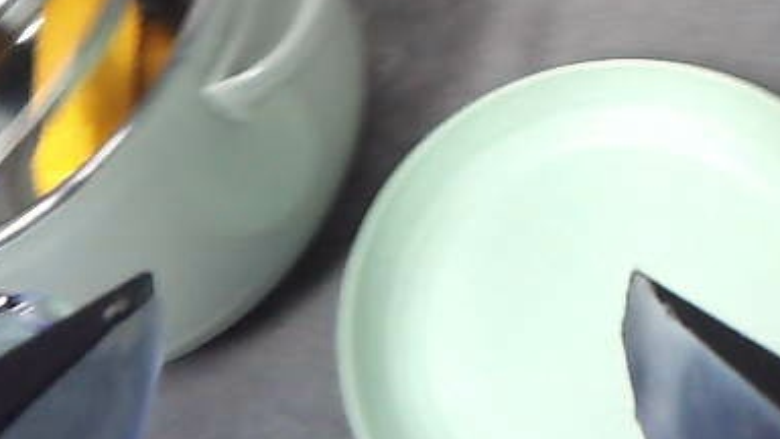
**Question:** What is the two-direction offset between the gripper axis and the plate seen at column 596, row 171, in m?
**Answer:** It's 0.082 metres right and 0.081 metres down in the gripper's frame.

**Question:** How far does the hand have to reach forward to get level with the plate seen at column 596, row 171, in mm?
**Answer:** Close to 222 millimetres.

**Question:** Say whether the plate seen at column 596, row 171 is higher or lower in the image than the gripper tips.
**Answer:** In the image, the plate seen at column 596, row 171 appears higher than the gripper tips.

